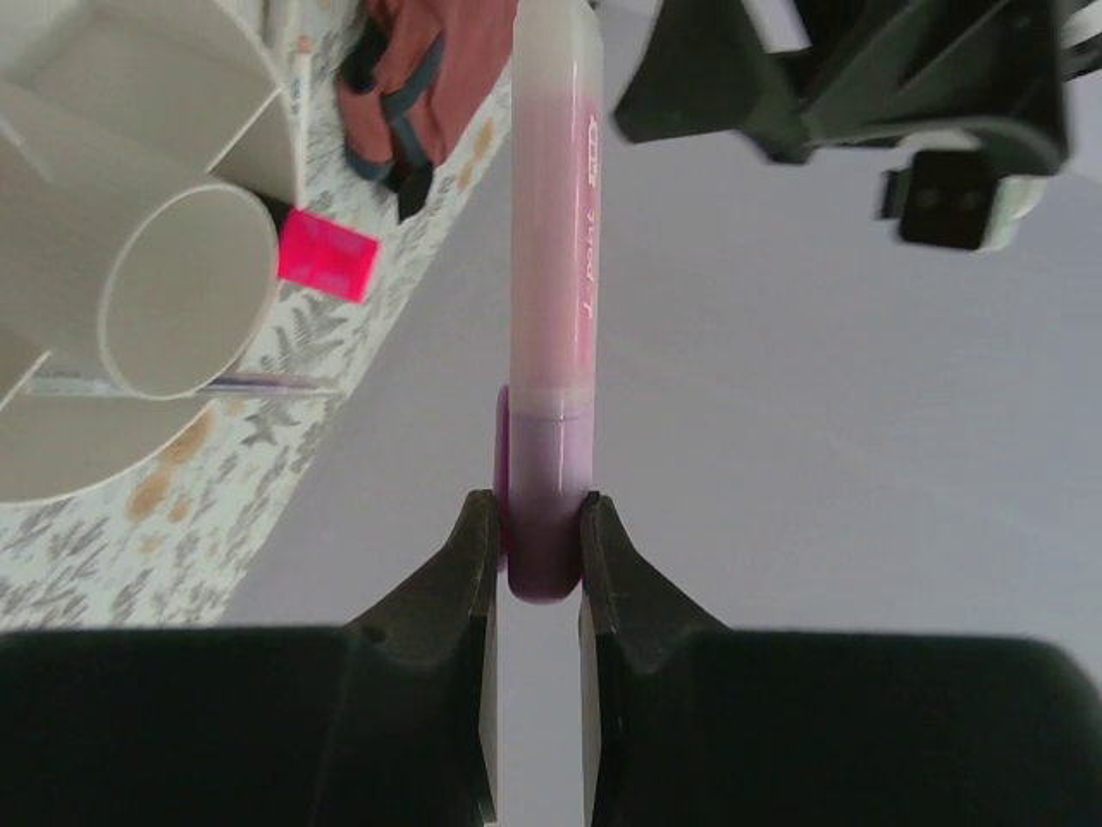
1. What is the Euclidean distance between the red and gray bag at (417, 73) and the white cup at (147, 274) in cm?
24.9 cm.
